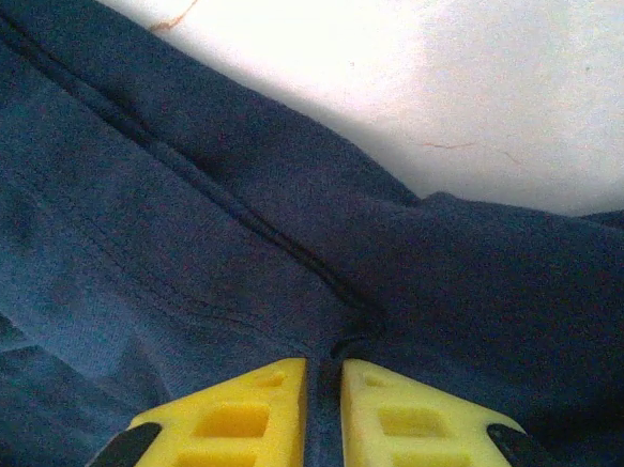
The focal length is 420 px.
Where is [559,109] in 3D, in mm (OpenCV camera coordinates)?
(52, -26, 86)

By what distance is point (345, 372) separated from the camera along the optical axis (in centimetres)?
8.4

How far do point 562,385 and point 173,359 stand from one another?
0.091m

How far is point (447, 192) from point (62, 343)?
0.112 meters

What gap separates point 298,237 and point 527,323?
5.2 centimetres

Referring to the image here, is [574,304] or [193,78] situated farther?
[193,78]

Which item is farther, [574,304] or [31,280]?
[31,280]

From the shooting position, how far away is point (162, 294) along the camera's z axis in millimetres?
104

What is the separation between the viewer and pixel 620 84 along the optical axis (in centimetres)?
8.1

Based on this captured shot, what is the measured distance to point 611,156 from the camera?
8.6cm

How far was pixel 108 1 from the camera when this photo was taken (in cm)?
11.4

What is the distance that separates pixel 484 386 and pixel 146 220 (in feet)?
0.290

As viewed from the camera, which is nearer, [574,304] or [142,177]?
[574,304]

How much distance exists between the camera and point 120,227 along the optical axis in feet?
0.344

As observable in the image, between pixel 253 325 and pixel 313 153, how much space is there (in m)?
0.043

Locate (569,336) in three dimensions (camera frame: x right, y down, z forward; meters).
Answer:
(0.053, 0.021, 0.085)

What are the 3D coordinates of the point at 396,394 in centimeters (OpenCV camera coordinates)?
(1.5, 2.8, 7.3)

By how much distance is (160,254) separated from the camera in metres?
0.104

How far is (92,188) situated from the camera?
4.17 inches

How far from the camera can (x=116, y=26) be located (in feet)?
0.357

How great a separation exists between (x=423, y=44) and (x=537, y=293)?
0.192ft
